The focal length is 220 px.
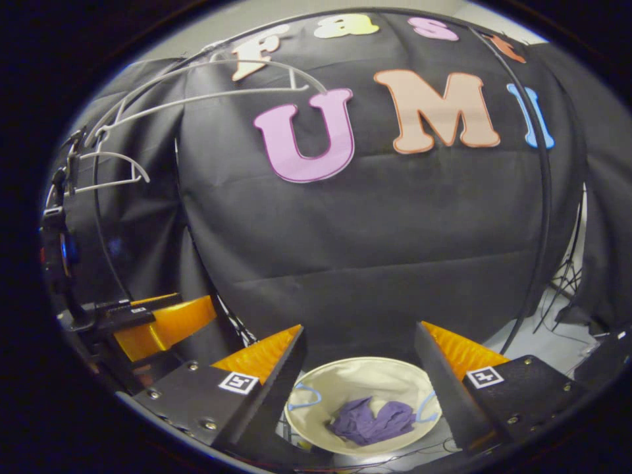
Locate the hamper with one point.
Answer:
(356, 375)

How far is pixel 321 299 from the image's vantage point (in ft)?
2.185

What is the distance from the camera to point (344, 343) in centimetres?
71.8

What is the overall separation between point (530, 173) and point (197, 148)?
1078mm

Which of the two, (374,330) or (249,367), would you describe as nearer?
(249,367)

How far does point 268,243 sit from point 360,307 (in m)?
0.375

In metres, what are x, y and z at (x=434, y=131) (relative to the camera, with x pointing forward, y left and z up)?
(0.418, -0.289, 0.318)

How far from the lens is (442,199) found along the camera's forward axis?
0.483 meters

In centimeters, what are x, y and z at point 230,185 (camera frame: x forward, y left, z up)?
(60.9, 27.3, 18.1)

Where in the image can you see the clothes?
[370, 421]

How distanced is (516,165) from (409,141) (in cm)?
34.5

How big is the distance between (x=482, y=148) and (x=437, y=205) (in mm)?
240

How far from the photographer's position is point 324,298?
0.662 metres

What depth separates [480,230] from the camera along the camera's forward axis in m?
0.473

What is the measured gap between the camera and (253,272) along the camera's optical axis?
2.266 ft

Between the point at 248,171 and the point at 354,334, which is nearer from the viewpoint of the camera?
the point at 248,171

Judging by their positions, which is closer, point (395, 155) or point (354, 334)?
point (395, 155)

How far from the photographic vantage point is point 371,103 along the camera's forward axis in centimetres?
44.2

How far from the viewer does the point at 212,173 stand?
1.983ft
